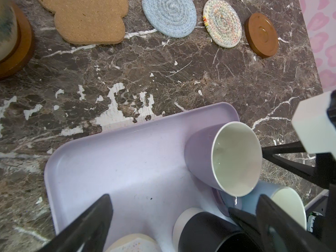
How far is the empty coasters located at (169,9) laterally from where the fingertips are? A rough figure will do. left 2 centimeters
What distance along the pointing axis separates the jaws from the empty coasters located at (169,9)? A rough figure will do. roughly 27 centimeters
